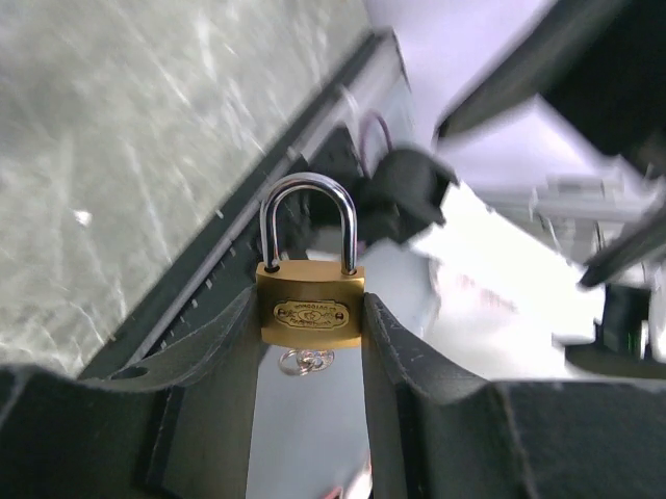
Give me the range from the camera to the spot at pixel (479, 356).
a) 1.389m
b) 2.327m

a

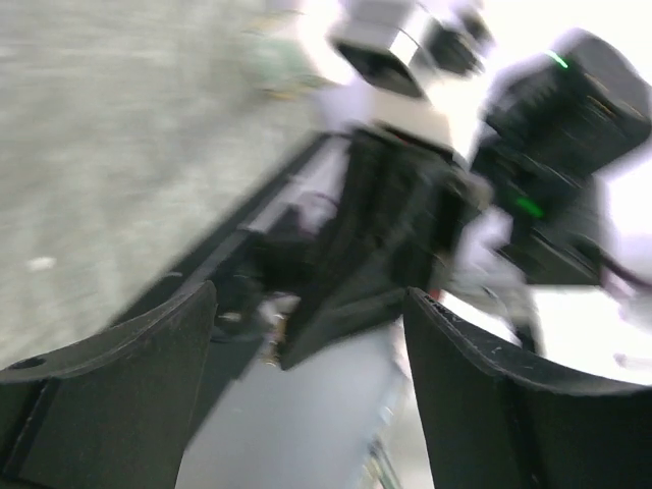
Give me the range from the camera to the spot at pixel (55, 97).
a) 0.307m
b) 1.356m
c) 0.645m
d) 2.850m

a

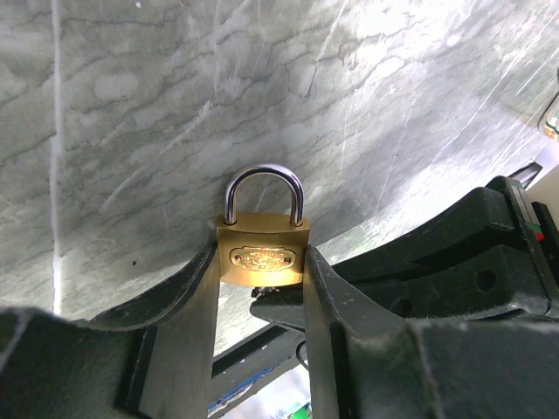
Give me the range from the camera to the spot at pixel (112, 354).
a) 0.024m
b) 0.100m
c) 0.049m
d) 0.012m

c

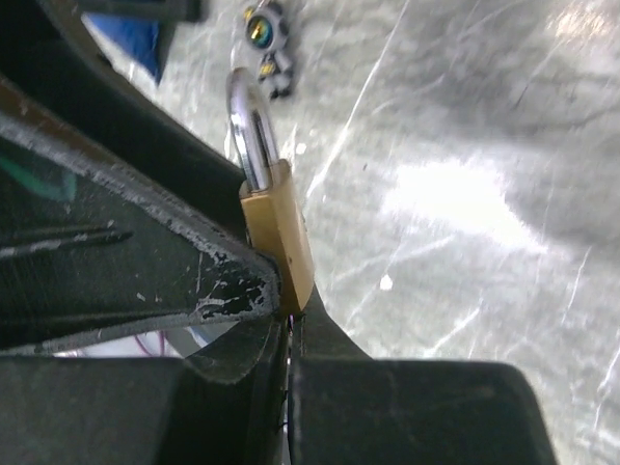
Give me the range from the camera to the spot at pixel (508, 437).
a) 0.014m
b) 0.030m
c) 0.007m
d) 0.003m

b

